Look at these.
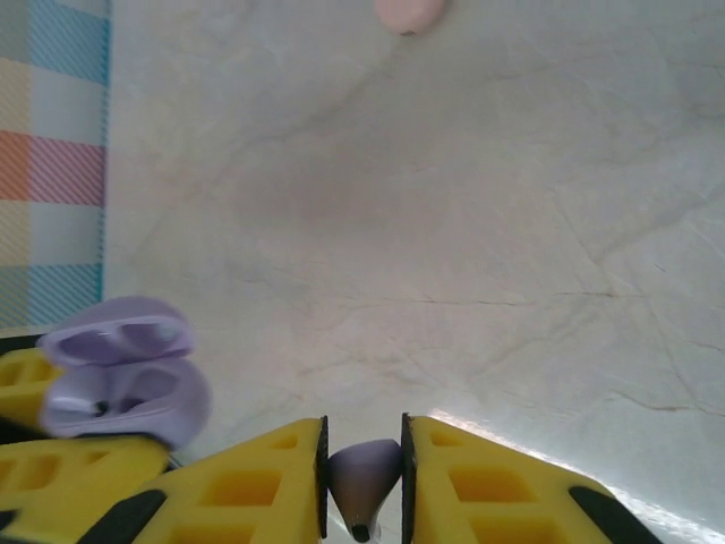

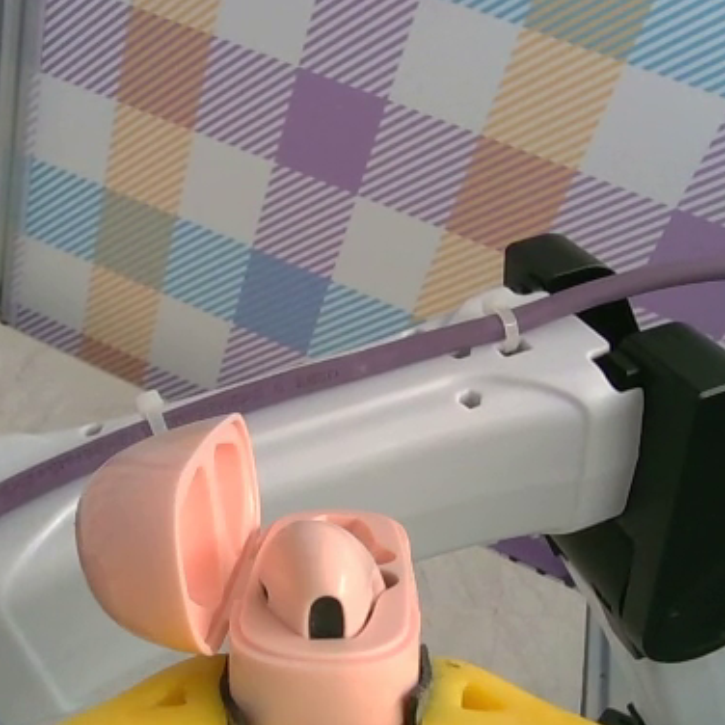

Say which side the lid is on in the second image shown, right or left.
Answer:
left
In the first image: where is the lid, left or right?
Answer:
left
